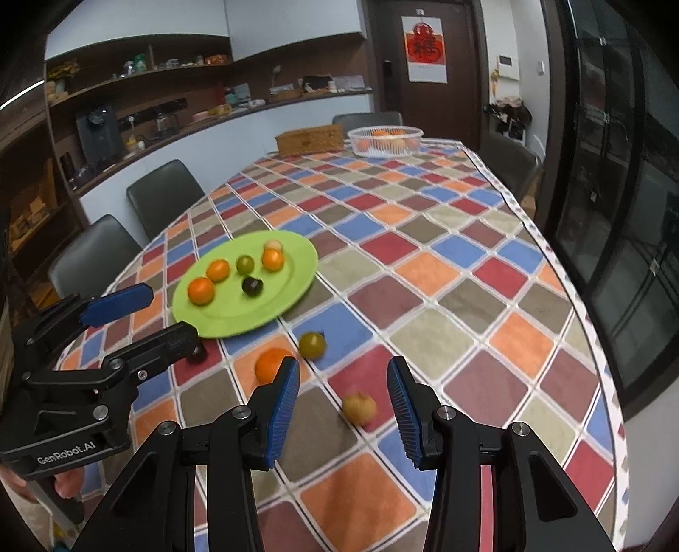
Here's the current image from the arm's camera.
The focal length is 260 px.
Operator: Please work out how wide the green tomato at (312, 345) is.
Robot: 27mm
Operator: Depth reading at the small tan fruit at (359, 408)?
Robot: 189mm
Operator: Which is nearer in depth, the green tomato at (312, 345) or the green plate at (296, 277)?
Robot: the green tomato
